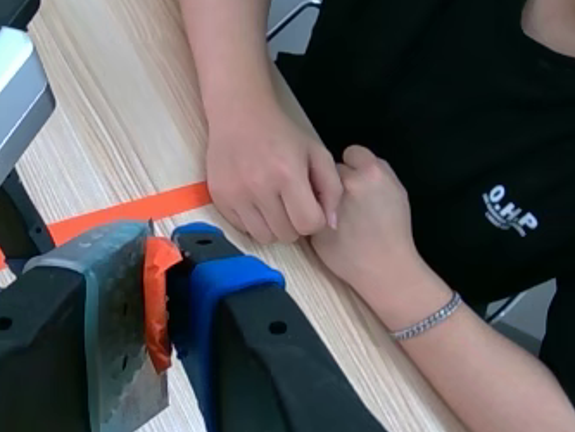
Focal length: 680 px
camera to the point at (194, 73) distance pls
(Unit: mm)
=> Roughly 588 mm from the viewpoint.
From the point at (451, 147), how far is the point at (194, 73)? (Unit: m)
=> Looks like 0.233 m.
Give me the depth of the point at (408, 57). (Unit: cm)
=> Somewhere near 60.6 cm.
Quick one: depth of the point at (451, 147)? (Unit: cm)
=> I'd estimate 60.6 cm.
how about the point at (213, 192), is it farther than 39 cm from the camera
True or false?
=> true
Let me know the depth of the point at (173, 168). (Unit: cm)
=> I'd say 52.6 cm.
